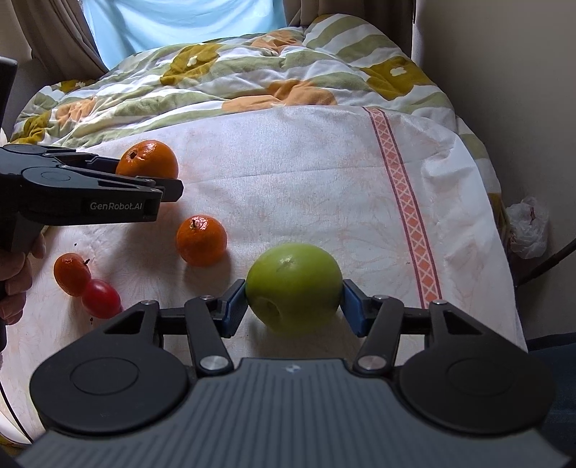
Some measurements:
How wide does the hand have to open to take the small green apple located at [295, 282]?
approx. 46 mm
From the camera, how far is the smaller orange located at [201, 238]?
approx. 175 mm
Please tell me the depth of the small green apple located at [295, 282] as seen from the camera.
approx. 115 mm
